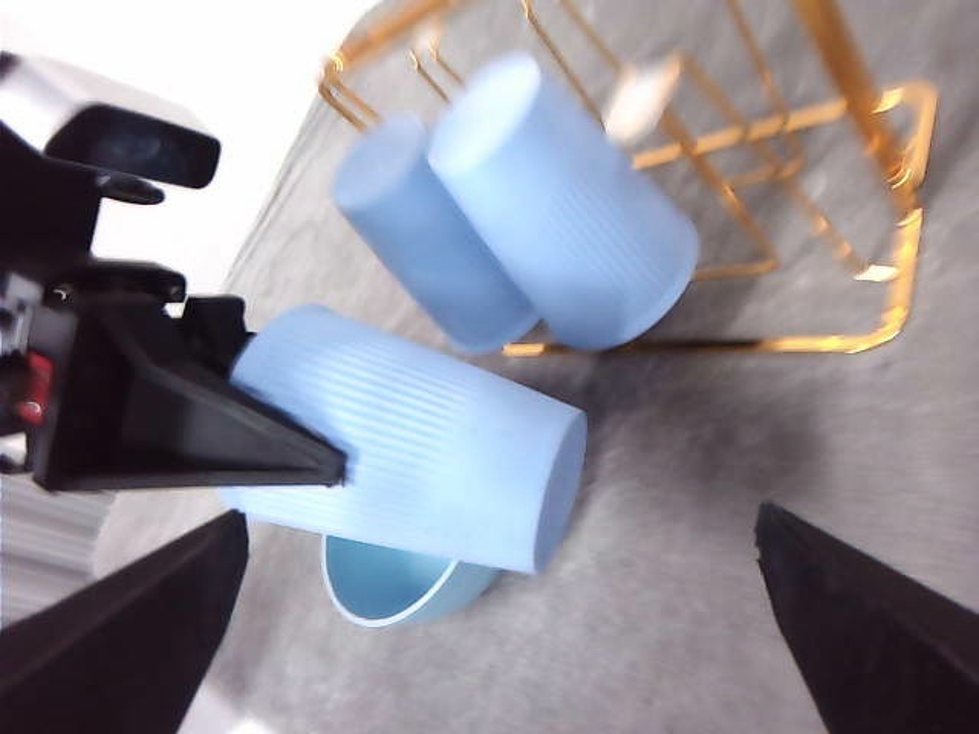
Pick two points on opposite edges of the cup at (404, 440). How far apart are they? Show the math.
Real size ≈ 9.3 cm
Edges: (285, 412), (578, 483)
Apparent size = sqrt((578 - 285)^2 + (483 - 412)^2) = 301 px
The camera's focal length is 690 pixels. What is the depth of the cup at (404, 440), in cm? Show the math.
Distance from the camera = focal length * real size / apparent size = 690 * 9.3 / 301 = 21.3 cm
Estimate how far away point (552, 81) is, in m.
0.263
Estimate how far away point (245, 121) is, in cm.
92.9
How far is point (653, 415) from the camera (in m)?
0.335
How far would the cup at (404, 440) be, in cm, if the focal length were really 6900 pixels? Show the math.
Distance from the camera = focal length * real size / apparent size = 6900 * 9.3 / 301 = 213.2 cm
